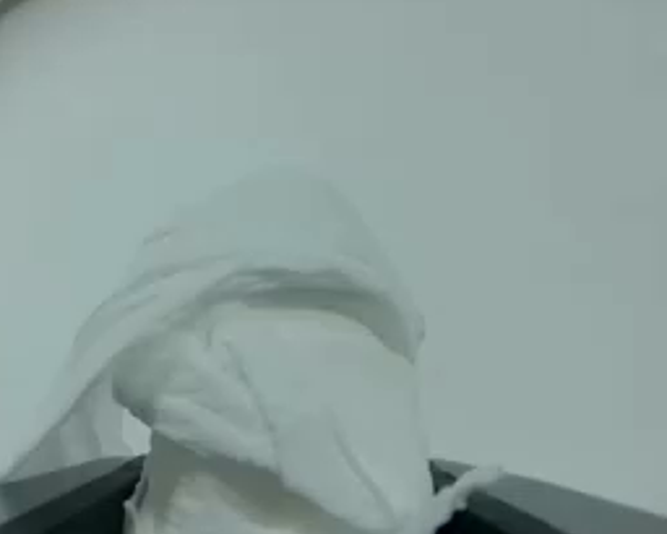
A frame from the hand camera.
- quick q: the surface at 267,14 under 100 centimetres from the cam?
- Yes.
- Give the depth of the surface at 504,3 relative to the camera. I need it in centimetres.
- Around 64.7 centimetres.
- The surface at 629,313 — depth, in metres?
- Around 0.517 metres.
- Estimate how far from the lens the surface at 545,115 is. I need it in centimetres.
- Around 59.6 centimetres.
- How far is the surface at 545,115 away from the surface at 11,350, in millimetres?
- Around 1178 millimetres.
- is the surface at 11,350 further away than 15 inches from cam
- Yes.
